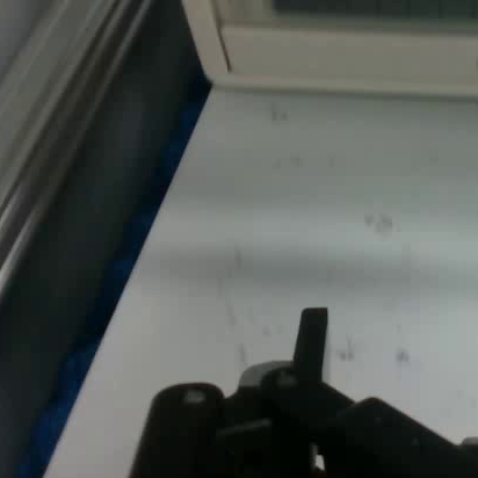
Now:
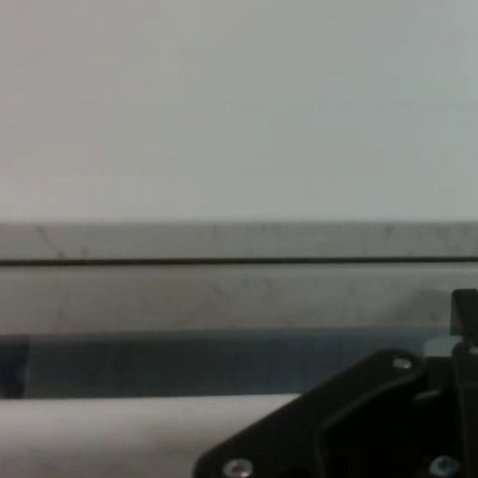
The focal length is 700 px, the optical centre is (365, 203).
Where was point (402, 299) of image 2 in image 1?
out of view
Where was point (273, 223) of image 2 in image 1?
out of view
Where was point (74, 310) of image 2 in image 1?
out of view
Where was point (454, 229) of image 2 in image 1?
out of view
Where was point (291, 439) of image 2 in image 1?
on the gripper
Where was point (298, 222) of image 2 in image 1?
out of view
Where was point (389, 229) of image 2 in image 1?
out of view
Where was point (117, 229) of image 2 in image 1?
out of view
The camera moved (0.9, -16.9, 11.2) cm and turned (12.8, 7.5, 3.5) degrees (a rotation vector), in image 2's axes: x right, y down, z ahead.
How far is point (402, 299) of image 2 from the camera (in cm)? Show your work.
Same point in image 1: out of view, so can't triangulate
Depth by eye ≈ 20.7 cm
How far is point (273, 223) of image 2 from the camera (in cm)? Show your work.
Same point in image 1: out of view, so can't triangulate
Depth by eye ≈ 18.9 cm
